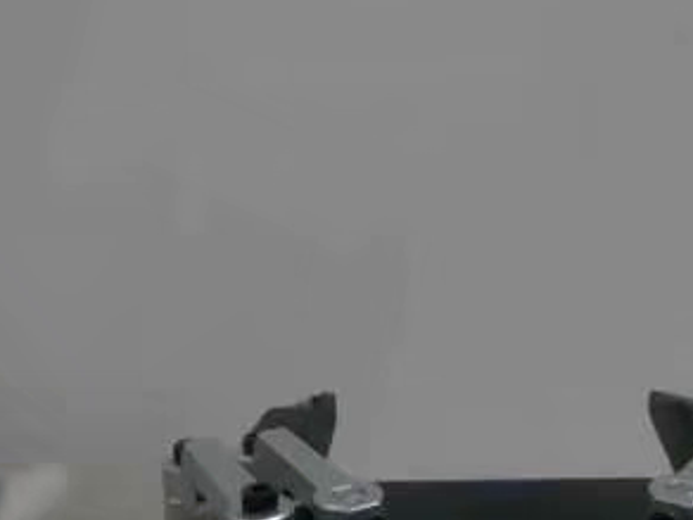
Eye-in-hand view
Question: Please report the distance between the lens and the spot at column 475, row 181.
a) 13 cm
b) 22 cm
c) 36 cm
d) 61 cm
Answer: d

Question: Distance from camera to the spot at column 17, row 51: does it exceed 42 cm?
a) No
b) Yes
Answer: b

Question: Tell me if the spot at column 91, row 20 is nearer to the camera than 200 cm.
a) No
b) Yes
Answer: b

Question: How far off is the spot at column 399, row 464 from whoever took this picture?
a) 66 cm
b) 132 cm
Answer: a

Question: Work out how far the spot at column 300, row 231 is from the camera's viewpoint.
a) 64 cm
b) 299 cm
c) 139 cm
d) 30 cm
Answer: a

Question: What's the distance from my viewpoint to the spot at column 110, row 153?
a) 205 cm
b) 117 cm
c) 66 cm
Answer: c

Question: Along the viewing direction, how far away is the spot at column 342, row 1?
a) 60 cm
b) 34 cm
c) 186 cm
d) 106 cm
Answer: a

